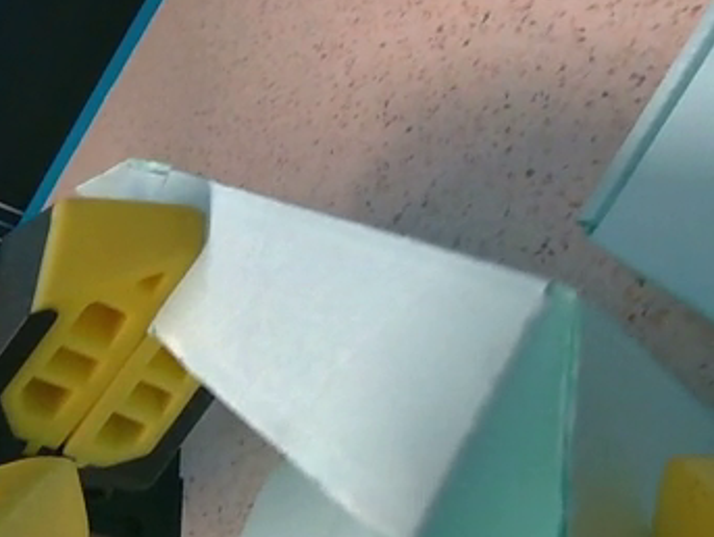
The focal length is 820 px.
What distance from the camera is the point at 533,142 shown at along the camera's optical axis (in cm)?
26.1

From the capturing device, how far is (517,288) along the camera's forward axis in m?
0.106

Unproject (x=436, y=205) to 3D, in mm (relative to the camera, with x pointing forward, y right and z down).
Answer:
(291, 28, -23)

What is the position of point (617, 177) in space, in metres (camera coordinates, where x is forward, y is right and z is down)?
(0.176, 0.057, -0.020)

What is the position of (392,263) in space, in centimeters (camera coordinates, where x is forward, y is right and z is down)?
(12.8, 0.6, -0.1)

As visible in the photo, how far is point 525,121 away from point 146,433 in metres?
0.154

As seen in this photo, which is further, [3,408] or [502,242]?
[502,242]

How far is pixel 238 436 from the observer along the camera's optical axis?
0.341 meters

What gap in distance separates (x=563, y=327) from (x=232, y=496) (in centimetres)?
25.2

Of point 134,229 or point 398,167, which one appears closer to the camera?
point 134,229

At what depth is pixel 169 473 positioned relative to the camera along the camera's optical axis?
0.240m

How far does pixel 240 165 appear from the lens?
0.432 m

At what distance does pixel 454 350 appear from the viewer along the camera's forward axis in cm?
11.0

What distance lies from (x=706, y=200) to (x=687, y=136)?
0.016 meters

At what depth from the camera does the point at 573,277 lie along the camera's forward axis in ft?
0.757

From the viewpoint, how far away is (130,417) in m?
0.206

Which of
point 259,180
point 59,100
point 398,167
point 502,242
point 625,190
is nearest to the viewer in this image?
point 625,190

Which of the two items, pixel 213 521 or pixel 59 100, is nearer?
pixel 213 521

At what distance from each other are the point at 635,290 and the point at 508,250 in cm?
5.0

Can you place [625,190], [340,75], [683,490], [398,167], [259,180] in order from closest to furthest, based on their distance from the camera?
[683,490] → [625,190] → [398,167] → [340,75] → [259,180]

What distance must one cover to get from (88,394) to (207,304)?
46 millimetres

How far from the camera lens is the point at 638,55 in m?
0.239

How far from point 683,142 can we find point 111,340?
13.1 cm
